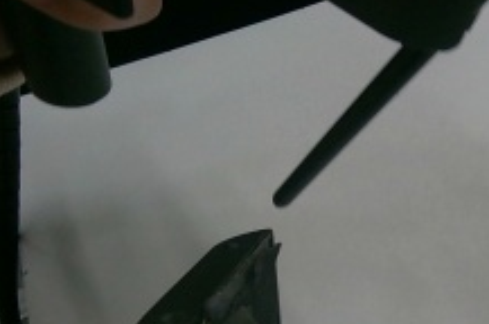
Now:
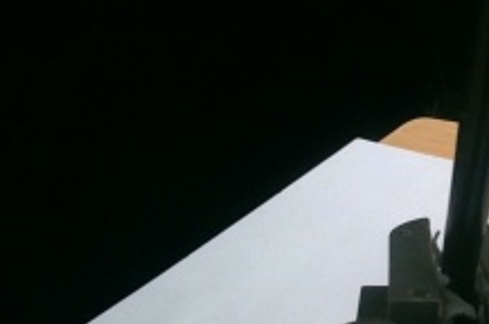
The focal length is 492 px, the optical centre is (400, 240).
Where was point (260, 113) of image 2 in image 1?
out of view
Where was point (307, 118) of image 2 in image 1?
out of view
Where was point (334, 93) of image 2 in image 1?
out of view
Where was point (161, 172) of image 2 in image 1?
out of view
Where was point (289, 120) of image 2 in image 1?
out of view
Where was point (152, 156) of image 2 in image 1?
out of view
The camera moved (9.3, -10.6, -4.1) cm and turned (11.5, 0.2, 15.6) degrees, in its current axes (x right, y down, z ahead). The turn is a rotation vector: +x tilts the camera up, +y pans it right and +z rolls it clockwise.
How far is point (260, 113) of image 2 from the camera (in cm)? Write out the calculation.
Same point in image 1: out of view, so can't triangulate
Estimated depth ≈ 93.9 cm
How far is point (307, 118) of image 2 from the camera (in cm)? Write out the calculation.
Same point in image 1: out of view, so can't triangulate
Estimated depth ≈ 101.9 cm
